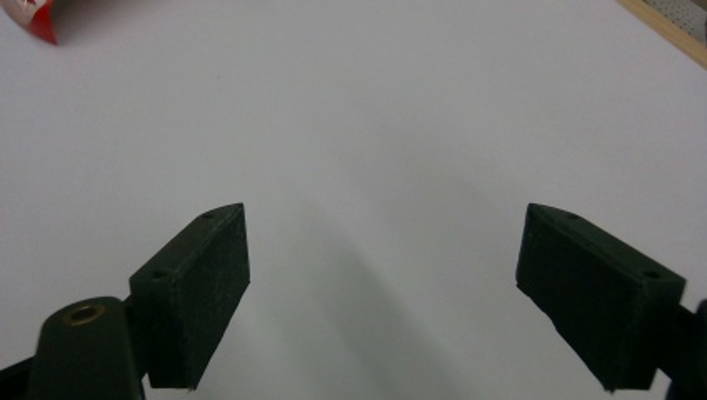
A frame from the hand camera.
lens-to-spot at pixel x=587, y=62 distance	26.0 centimetres
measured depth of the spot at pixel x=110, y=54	18.0 centimetres
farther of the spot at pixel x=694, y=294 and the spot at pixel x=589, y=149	the spot at pixel x=589, y=149
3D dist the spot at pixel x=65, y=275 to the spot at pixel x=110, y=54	11.4 centimetres
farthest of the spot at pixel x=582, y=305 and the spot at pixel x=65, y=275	the spot at pixel x=65, y=275
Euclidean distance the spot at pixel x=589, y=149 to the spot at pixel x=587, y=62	8.6 centimetres
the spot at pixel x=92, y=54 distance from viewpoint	17.8 centimetres
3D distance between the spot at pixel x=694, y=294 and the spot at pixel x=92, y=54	32.4 centimetres
